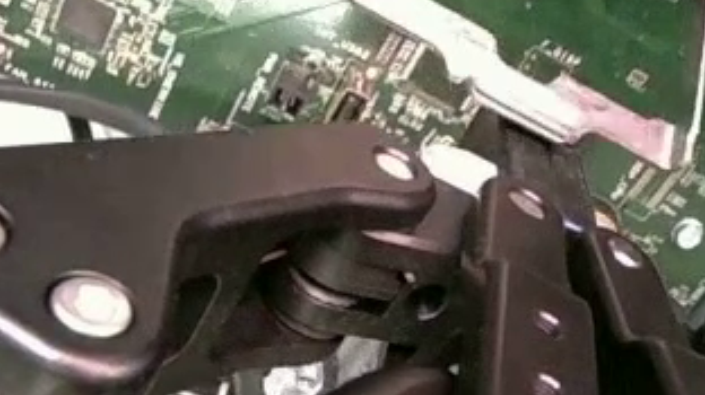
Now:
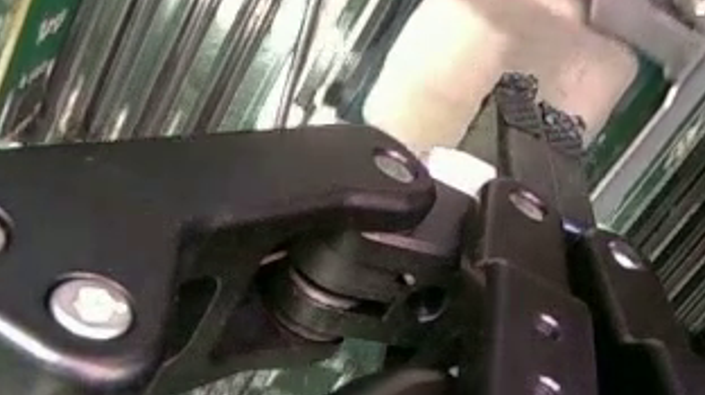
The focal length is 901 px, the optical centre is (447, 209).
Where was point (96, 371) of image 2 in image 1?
on the gripper
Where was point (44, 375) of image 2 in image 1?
on the gripper
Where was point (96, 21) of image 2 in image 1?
out of view
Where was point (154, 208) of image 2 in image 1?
on the gripper
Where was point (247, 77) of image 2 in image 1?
out of view
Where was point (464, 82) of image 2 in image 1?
out of view
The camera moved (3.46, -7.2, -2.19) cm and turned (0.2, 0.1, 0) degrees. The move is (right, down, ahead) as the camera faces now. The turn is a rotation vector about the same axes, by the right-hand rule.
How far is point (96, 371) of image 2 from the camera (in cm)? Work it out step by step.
In image 1: it moves with the camera, so can't triangulate
Depth by eye ≈ 6.5 cm
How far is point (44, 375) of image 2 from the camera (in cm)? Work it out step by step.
In image 1: it moves with the camera, so can't triangulate
Depth by eye ≈ 6.4 cm
